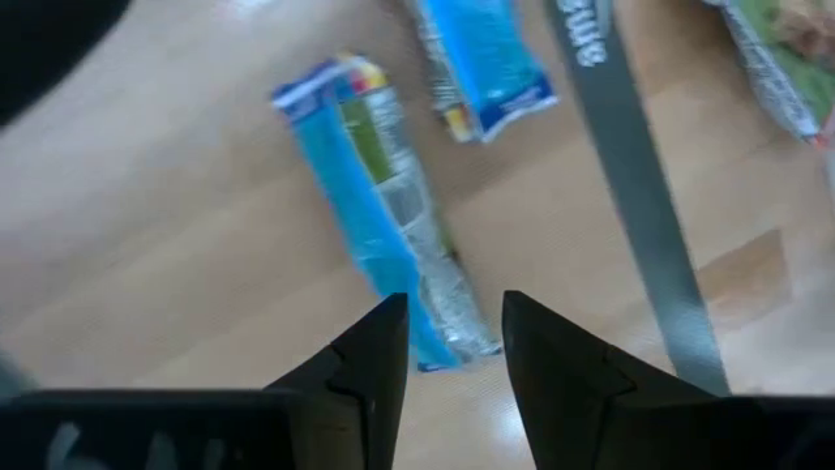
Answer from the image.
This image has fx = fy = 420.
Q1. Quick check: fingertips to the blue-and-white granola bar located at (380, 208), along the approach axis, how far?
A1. Something like 4.7 centimeters.

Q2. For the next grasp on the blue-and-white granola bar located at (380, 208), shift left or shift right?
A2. Looks like left.

